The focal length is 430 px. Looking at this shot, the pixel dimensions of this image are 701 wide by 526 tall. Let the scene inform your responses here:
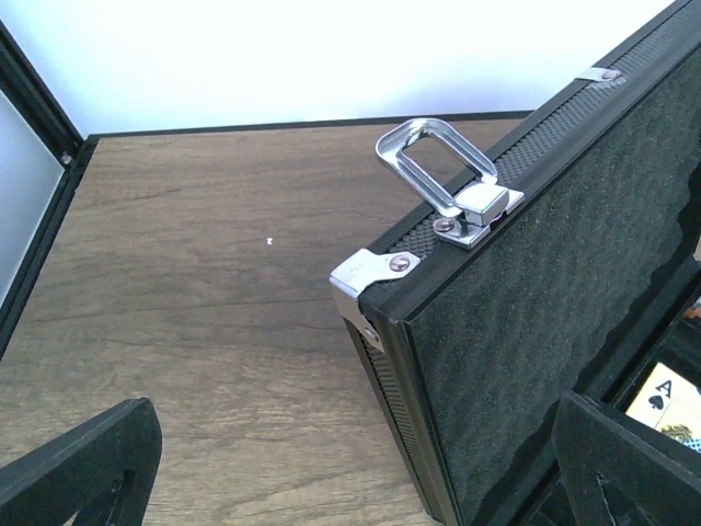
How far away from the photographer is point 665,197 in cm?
28.0

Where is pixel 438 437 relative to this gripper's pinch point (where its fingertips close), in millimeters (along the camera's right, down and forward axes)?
(29, 25, 54)

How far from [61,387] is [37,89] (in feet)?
1.126

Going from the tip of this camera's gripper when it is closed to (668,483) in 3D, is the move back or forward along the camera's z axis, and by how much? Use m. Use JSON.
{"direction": "back", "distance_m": 0.034}

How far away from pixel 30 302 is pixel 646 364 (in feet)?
1.650

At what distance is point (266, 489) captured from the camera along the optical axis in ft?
0.950

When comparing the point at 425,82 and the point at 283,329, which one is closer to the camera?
the point at 283,329

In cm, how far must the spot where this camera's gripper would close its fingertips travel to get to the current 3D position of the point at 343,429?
23.1

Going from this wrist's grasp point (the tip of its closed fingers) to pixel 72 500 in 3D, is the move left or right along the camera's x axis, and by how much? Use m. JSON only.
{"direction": "left", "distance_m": 0.046}

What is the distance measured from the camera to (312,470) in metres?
0.295

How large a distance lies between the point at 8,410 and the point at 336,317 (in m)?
0.261

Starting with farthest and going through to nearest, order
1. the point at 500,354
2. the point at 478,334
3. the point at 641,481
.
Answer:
1. the point at 500,354
2. the point at 478,334
3. the point at 641,481

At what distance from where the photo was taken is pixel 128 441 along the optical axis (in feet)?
0.272

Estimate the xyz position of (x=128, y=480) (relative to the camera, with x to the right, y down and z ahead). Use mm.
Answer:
(-44, 42, 83)

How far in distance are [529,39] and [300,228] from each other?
0.322m

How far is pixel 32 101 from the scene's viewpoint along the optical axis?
0.465 meters

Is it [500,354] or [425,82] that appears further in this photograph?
[425,82]

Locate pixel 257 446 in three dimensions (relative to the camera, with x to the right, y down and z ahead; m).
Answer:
(-0.069, 0.128, 0.305)

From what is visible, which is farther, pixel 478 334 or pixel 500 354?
pixel 500 354

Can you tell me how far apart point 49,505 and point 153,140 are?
50.6cm

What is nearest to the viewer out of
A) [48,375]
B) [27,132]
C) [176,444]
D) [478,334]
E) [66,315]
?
[478,334]

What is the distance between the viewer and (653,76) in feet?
0.542

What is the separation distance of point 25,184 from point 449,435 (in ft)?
1.700

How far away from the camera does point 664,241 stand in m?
0.323

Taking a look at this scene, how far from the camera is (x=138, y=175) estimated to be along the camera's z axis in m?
0.464

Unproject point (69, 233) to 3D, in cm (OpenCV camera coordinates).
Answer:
(-28.3, -3.2, 42.1)

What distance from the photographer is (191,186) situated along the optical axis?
0.452 m
